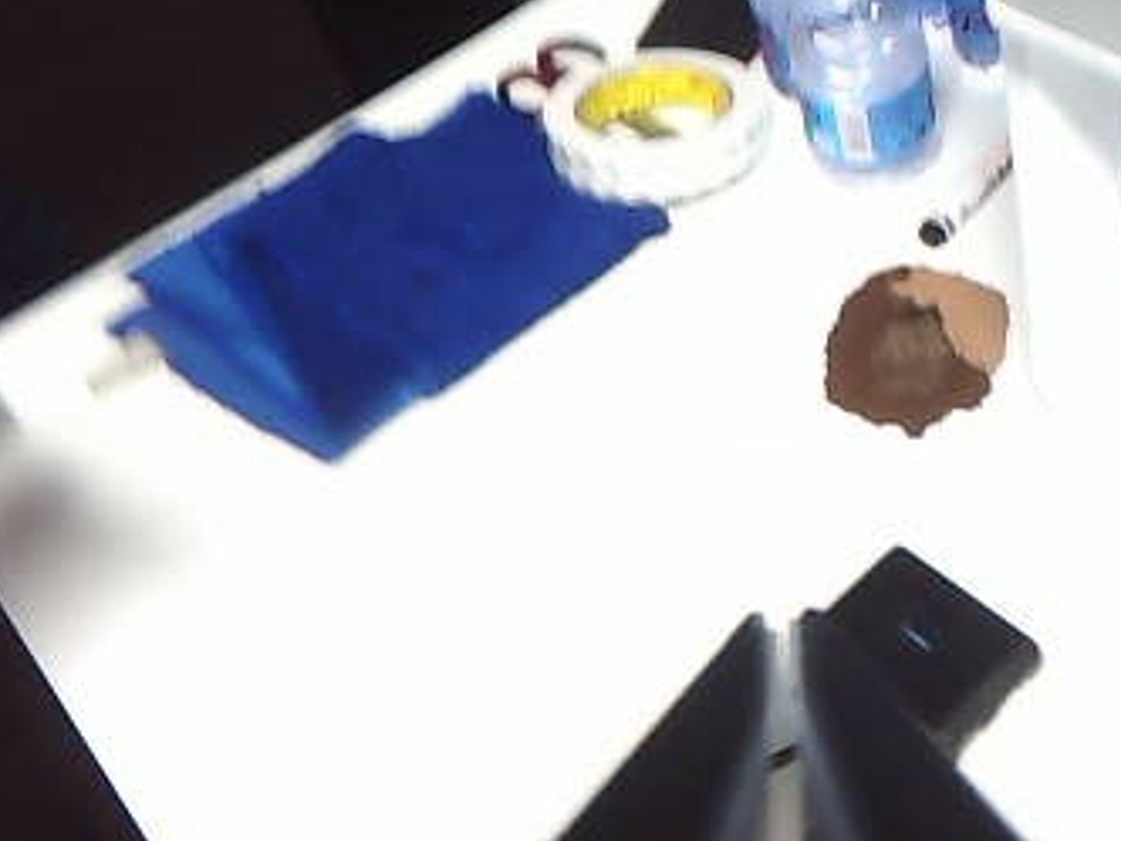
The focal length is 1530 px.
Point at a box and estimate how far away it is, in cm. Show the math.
Pixel: (923, 643)
Endpoints: (867, 575), (998, 707)
Size in pixels = √((998 - 867)² + (707 - 575)²) = 186 px
Real size ≈ 6.7 cm
Depth = focal length · real size / size in pixels = 1530 · 6.7 / 186 = 55.1 cm
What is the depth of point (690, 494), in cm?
63.8
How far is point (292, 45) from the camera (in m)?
2.336
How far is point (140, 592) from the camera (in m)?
0.663
